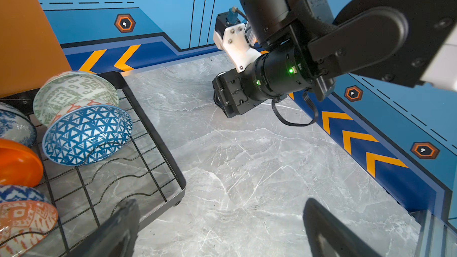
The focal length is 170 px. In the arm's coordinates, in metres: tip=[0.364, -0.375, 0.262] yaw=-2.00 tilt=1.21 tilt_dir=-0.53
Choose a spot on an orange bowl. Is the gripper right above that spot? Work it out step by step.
Orange bowl: pixel (25, 168)
Spot straight below the gripper: (181, 252)
Gap right in the picture ≈ -0.235 m
Gap up in the picture ≈ 0.081 m
Picture right, in the arm's axes = (cos(yaw), sin(yaw)) = (cos(-2.00), sin(-2.00)) = (-0.416, -0.909)
Picture up, in the arm's axes = (-sin(yaw), cos(yaw)) = (0.909, -0.416)
Move = gap right × picture right + gap up × picture up = -0.235 × (-0.416, -0.909) + 0.081 × (0.909, -0.416) = (0.171, 0.180) m
New position = tip + move = (0.364, -0.375) + (0.171, 0.180) = (0.535, -0.195) m
Length of the move = √(0.171² + 0.180²) = 0.248 m
Lined up (within 0.02 m)? 0.248 ≥ 0.02, so no
